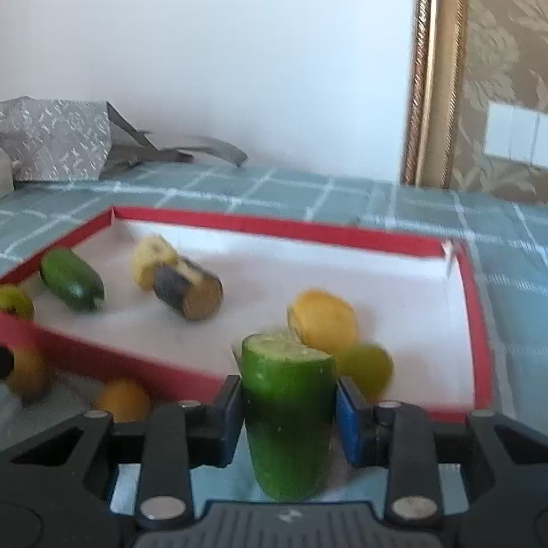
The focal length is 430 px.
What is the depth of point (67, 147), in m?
0.554
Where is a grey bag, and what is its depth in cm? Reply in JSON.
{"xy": [53, 140], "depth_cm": 55.3}
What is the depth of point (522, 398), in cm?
22.3
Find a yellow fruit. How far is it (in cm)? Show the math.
Location: (322, 317)
Opposite edges: (289, 306), (358, 337)
Apparent size = sqrt((358 - 289)^2 + (337 - 306)^2) = 76 px
Physical size: about 4.5 cm
Distance from the camera = focal length * physical size / apparent size = 430 * 4.5 / 76 = 25.5 cm
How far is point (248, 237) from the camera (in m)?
0.365
